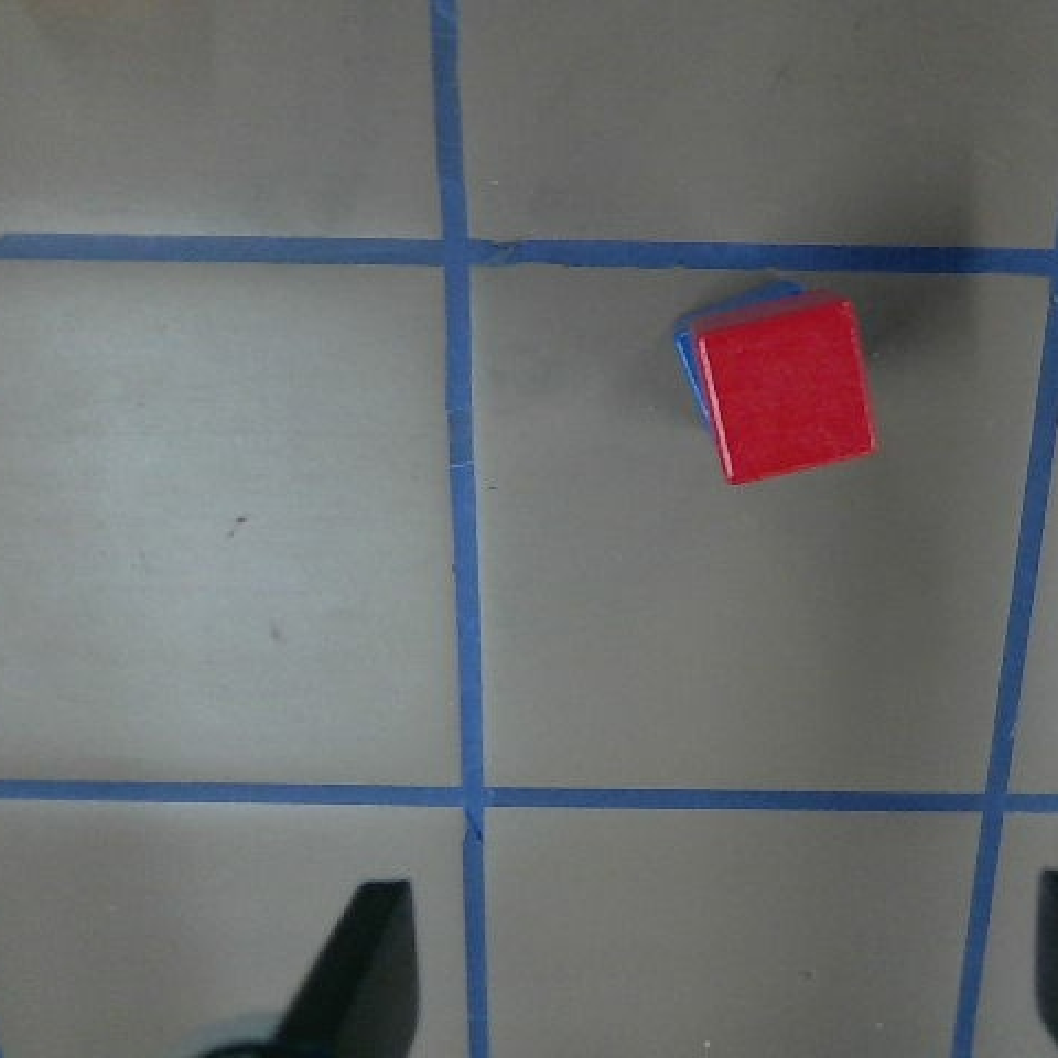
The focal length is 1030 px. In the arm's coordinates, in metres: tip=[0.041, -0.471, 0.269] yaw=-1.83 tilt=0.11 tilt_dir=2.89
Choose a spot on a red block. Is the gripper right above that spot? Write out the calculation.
Red block: pixel (779, 362)
Going straight down, the gripper lands at: (672, 523)
Offset right in the image ≈ 0.031 m
Offset up in the image ≈ 0.071 m
Image right, in the arm's axes = (cos(yaw), sin(yaw)) = (cos(-1.83), sin(-1.83)) = (-0.256, -0.967)
Image up, in the arm's axes = (-sin(yaw), cos(yaw)) = (0.967, -0.256)
Move = offset right × image right + offset up × image up = 0.031 × (-0.256, -0.967) + 0.071 × (0.967, -0.256) = (0.061, -0.048) m
New position = tip + move = (0.041, -0.471) + (0.061, -0.048) = (0.102, -0.519) m
Length of the move = √(0.061² + (-0.048)²) = 0.078 m
Lined up (within 0.02 m)? 0.078 ≥ 0.02, so no
